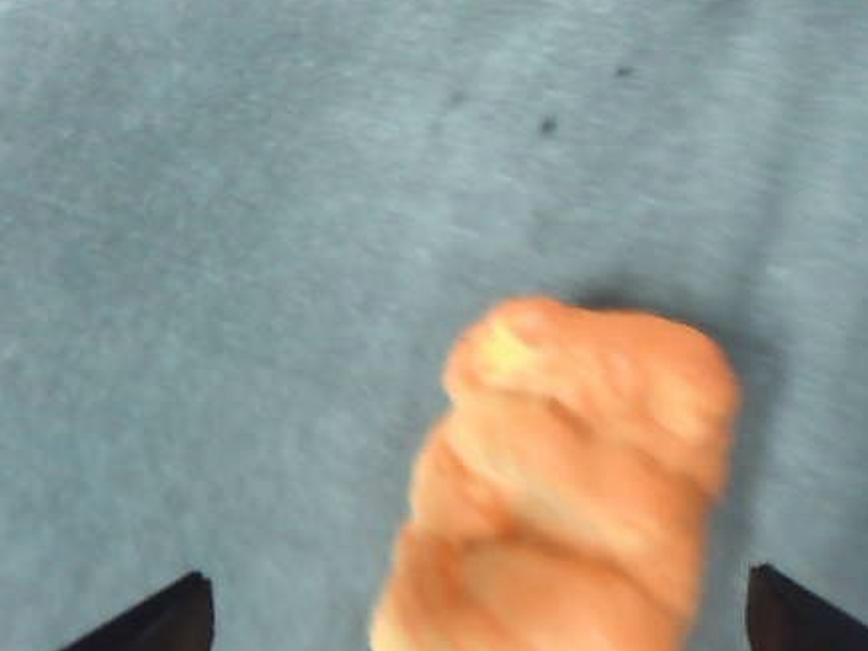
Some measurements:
To be level with the bread, the gripper must still advance 0.9in.
The left/right gap between the gripper fingers and the bread measures 0.4in right.
